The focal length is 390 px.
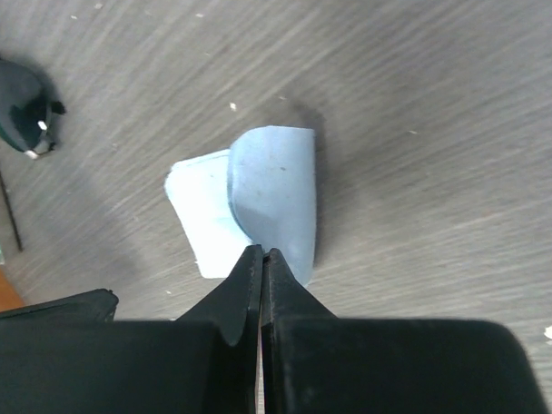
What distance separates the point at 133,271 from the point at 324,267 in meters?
0.15

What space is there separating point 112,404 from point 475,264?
0.16m

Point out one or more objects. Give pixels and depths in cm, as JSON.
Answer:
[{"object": "sunglasses", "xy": [11, 99], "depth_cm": 23.8}, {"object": "blue cloth", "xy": [273, 187], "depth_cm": 15.8}]

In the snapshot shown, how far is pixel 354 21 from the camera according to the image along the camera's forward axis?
0.14m

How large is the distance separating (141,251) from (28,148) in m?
0.10

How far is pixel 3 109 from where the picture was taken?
0.793 feet

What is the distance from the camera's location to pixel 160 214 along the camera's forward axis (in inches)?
9.40

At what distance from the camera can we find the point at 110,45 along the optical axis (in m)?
0.20

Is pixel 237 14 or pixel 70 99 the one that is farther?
pixel 70 99

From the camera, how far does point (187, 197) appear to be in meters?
0.22

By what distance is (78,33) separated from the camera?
0.21m

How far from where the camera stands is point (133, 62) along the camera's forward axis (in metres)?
0.20

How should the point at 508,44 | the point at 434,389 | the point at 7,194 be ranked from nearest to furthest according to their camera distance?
1. the point at 434,389
2. the point at 508,44
3. the point at 7,194

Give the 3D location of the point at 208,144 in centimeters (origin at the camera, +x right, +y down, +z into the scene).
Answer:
(-3.4, -3.1, 19.9)

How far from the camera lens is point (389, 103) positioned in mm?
148

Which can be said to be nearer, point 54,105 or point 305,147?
point 305,147

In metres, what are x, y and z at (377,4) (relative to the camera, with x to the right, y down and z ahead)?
(0.035, -0.070, 0.137)

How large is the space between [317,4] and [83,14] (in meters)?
0.13
